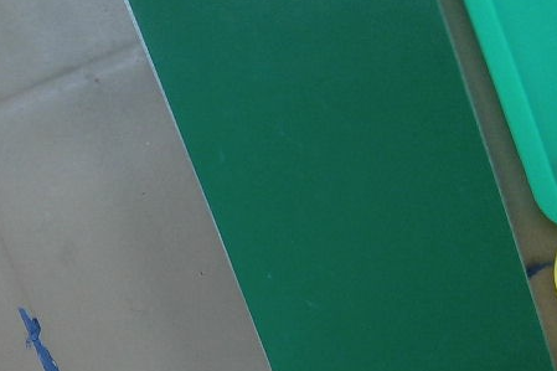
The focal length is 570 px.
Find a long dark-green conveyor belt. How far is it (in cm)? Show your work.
Position in the image: (309, 75)
Edge pixels: (242, 286), (500, 200)
Apparent size = sqrt((500 - 242)^2 + (286 - 200)^2) = 272 px
Physical size: about 14.4 cm
Distance = focal length * physical size / apparent size = 570 * 14.4 / 272 = 30.2 cm
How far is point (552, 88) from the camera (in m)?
0.354
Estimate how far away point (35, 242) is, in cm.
40.3
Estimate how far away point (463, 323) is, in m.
0.317
